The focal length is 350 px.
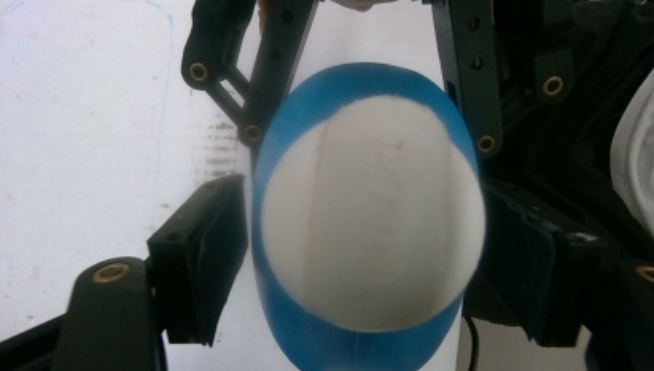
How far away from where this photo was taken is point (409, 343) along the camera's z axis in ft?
0.23

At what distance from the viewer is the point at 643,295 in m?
0.07

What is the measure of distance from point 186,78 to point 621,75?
1.622 ft

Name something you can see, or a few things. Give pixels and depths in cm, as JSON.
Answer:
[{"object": "white cap", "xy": [371, 212], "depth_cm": 4.1}]

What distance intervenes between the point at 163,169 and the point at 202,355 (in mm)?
181

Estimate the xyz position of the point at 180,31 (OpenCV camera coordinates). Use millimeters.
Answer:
(-143, -151, 336)

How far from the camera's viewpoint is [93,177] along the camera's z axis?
0.33 m

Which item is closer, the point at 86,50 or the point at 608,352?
the point at 608,352

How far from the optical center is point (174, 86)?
1.095ft

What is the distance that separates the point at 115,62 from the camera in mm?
337

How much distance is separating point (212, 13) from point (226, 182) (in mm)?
54

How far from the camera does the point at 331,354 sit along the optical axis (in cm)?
7.9

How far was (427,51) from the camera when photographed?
32.6cm

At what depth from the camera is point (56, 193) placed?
13.19 inches

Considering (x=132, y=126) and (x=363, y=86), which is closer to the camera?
(x=363, y=86)

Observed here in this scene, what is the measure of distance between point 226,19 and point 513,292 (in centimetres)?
10.0

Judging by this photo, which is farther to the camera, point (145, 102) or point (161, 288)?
point (145, 102)

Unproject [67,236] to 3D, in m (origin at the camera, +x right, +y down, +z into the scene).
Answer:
(-0.254, 0.050, 0.333)
